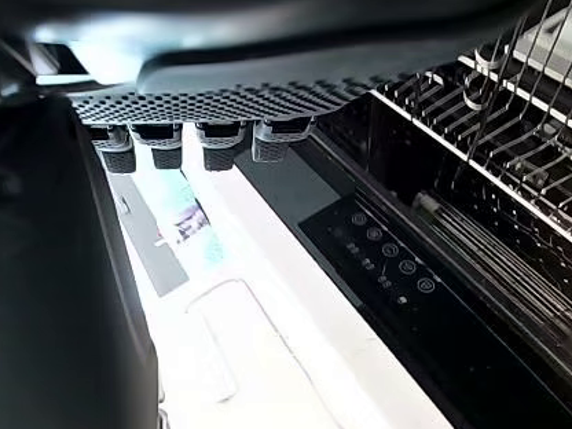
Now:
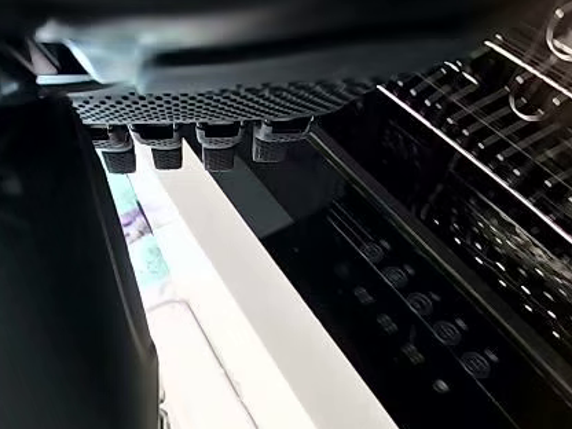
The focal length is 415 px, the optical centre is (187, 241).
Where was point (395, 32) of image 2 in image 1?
on the gripper
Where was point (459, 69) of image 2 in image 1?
[429, 75]
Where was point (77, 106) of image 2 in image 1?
on the gripper
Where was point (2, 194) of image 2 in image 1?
on the gripper
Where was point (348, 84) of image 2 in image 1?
on the gripper
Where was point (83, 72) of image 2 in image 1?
on the gripper
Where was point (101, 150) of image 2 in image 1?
on the gripper
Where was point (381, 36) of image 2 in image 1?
on the gripper
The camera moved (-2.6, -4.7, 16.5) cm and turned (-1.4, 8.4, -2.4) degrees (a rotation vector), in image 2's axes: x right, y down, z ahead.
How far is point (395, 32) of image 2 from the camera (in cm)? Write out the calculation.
In image 1: it moves with the camera, so can't triangulate
Depth by eye ≈ 5.0 cm
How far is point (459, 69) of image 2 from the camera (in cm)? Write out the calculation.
In image 1: (429, 75)
Lens distortion: small
Without the rotation = (429, 75) rotated by (1.4, -8.4, 2.4) degrees = (362, 84)
Parallax in x = 362 - 459 = -97 px
Pixels from centre = 362 - 187 = 175 px
Depth = (focal length · move right - pixels from centre · move ahead) / parallax = (415 · (-2.6) - 175 · 16.5) / (-97) = (-1079 - 2887.5) / (-97) = -3966.5 / (-97) = 40.9 cm
